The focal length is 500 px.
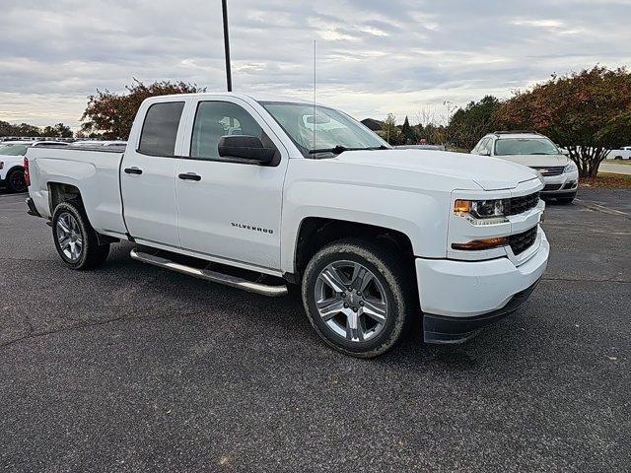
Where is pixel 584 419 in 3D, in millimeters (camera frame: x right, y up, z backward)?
(1526, -1039, -2838)

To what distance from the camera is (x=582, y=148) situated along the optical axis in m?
17.3

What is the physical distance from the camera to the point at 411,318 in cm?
344

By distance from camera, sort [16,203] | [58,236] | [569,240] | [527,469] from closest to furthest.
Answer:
[527,469] < [58,236] < [569,240] < [16,203]

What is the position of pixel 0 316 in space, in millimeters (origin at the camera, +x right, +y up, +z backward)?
(-2816, -718, -4465)

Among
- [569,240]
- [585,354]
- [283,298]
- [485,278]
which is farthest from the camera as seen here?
[569,240]

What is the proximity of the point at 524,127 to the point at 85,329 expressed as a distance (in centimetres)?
1742

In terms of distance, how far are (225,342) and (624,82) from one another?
57.6 ft

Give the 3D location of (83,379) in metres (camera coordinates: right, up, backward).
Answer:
(-1.54, -0.95, -3.30)

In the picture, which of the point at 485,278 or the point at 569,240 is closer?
the point at 485,278

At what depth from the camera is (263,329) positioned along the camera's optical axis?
4152 mm

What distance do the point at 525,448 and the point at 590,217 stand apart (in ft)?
29.3

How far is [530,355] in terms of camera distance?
3654 millimetres

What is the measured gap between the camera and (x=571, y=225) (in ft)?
30.0

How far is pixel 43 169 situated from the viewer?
599 centimetres

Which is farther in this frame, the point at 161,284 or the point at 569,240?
the point at 569,240

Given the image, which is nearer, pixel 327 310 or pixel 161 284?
pixel 327 310

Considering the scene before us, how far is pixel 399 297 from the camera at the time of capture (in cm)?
333

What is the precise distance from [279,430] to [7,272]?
15.5 ft

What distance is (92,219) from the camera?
5.48m

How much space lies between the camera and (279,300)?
489cm

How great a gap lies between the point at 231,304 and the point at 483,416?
260 cm

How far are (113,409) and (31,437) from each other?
0.43m
